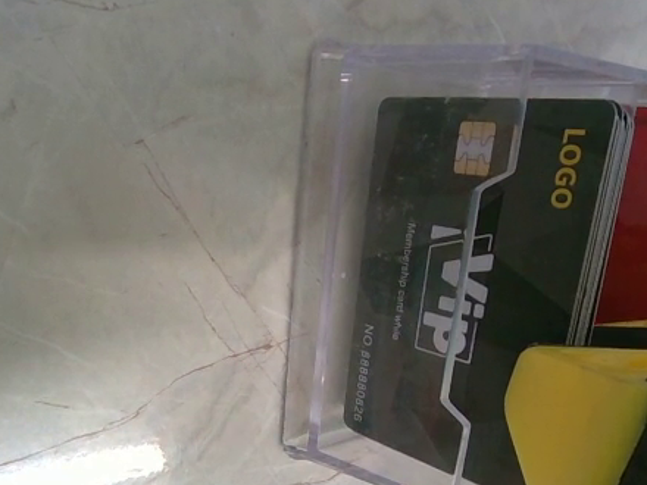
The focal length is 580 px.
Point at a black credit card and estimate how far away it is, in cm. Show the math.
Position in the image: (440, 147)
Endpoints: (362, 261), (577, 304)
Apparent size = √((577 - 362)² + (304 - 261)²) = 219 px
True size ≈ 5.2 cm
Distance from the camera = focal length · true size / apparent size = 580 · 5.2 / 219 = 13.8 cm
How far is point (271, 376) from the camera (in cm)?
15.1
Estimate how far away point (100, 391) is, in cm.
12.4
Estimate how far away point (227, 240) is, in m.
0.132
